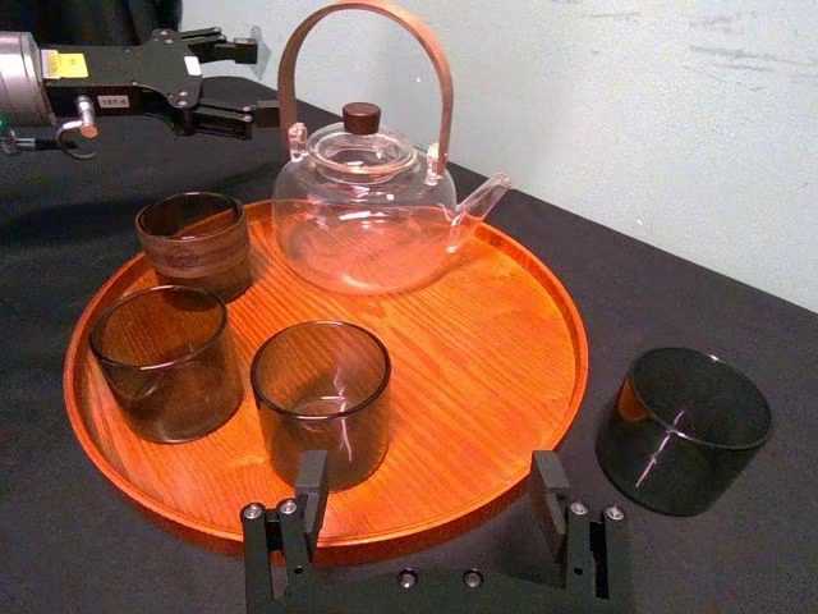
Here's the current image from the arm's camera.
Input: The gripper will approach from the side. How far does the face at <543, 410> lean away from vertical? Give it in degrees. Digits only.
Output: 89
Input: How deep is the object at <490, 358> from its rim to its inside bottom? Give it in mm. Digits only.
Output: 16
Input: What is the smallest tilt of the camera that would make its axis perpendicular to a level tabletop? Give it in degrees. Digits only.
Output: 52
